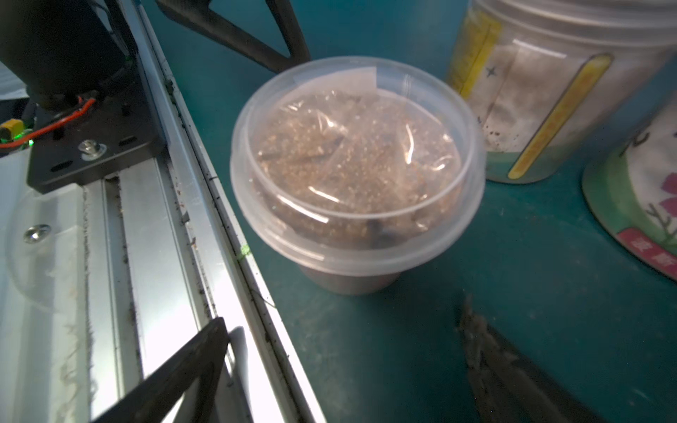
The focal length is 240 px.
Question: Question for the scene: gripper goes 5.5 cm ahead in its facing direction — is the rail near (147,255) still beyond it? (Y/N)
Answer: N

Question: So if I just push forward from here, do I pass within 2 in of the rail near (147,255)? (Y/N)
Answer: N

